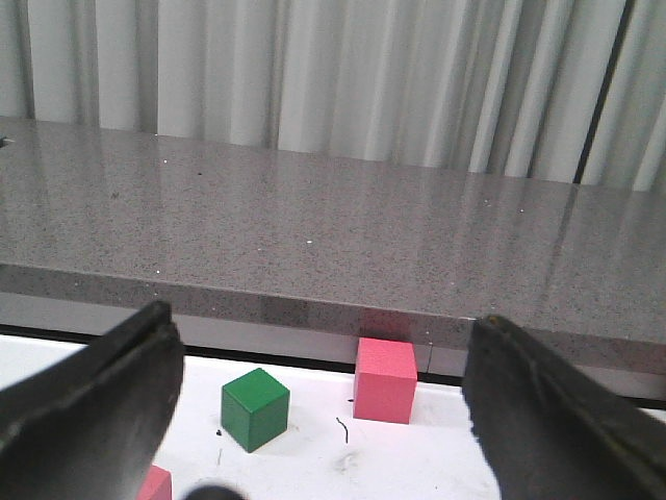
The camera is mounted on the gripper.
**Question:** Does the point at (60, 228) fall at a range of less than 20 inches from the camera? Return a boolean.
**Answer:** False

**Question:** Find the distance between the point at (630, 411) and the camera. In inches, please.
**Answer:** Roughly 2.9 inches.

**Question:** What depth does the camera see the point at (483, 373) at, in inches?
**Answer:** Roughly 4.0 inches.

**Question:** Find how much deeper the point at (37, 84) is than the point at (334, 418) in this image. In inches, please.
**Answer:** Roughly 23.0 inches.

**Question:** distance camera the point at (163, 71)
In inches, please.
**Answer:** Roughly 43.2 inches.

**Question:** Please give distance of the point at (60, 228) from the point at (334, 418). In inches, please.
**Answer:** Roughly 16.9 inches.

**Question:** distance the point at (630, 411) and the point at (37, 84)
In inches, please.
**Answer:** Roughly 51.1 inches.

